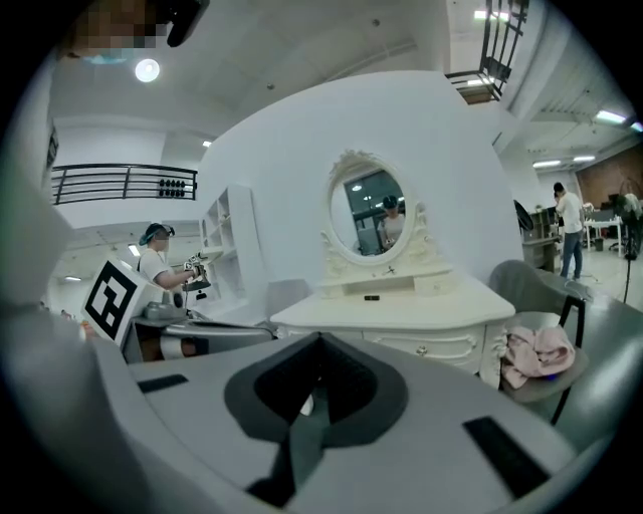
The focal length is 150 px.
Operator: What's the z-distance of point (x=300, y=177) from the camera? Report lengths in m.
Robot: That's 1.083 m.
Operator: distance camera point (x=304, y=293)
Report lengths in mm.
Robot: About 1124 mm.
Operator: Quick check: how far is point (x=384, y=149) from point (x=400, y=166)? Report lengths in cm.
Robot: I'd say 14.8 cm.
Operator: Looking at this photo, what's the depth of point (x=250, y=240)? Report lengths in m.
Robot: Roughly 1.372 m.
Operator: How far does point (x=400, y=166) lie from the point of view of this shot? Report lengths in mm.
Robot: The camera is 705 mm from point (x=400, y=166).
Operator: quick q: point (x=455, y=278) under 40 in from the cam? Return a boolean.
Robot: True
